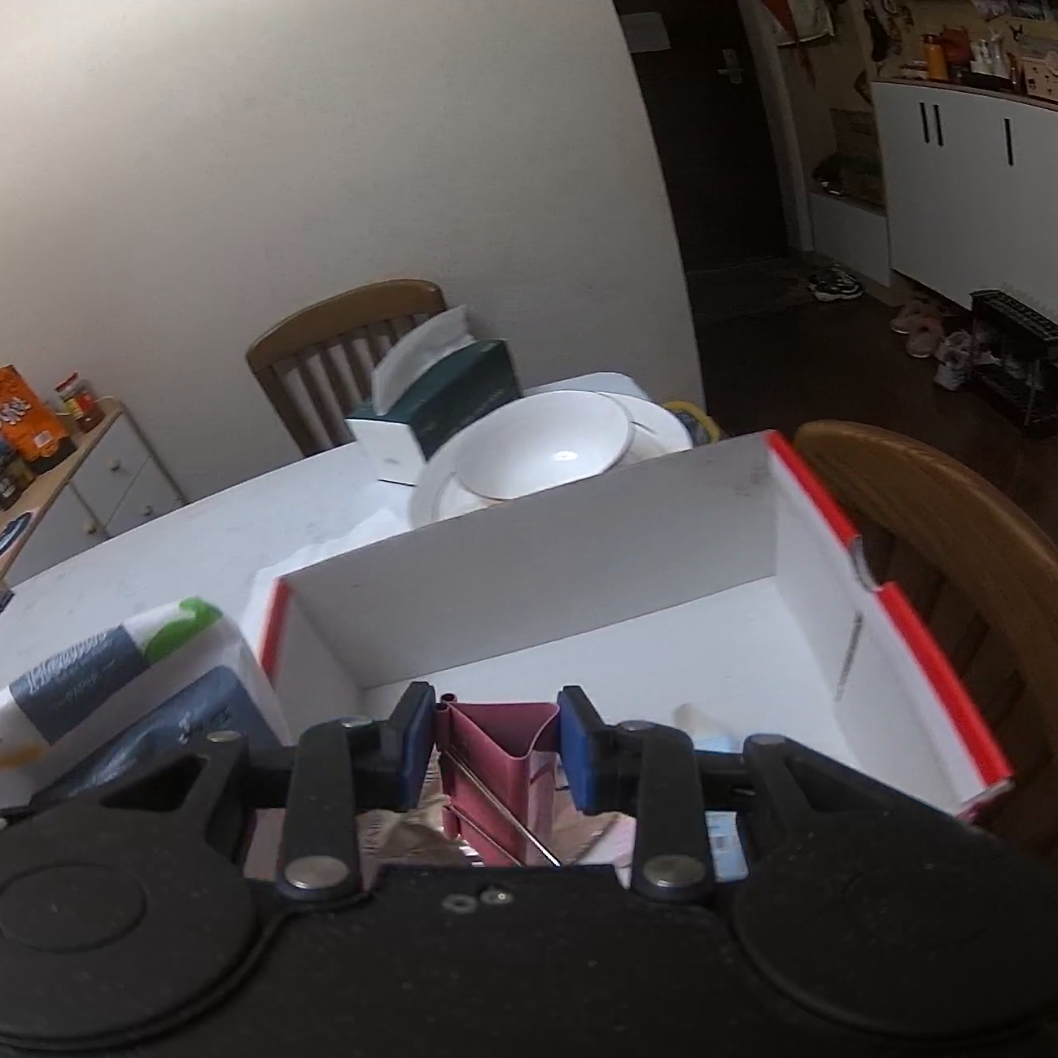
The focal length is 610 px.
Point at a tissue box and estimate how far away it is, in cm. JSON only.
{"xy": [468, 383], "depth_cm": 52.9}
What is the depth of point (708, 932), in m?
0.048
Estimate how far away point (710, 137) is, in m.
2.163
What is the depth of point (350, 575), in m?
0.323
